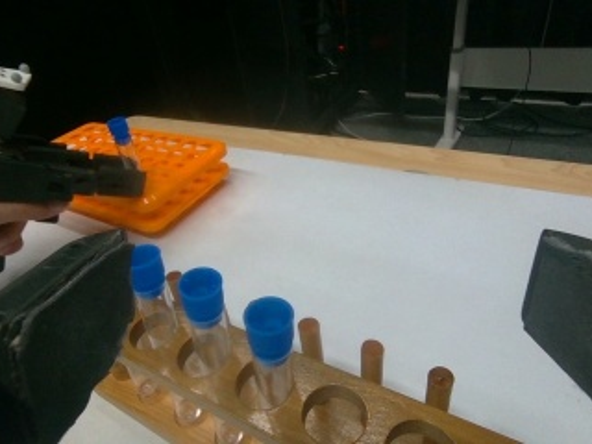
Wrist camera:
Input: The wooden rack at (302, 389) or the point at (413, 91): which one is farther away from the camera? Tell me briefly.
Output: The point at (413, 91) lies farther out.
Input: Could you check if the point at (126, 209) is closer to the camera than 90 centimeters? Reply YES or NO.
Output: YES.
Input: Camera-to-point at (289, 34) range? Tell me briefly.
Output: The point at (289, 34) sits about 151.5 centimeters away.
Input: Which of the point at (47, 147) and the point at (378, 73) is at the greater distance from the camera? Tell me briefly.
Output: The point at (378, 73) sits farther back.
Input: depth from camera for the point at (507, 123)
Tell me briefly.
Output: It's roughly 183.4 centimeters from the lens.
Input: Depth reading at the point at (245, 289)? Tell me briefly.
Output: The camera is 31.6 centimeters from the point at (245, 289).
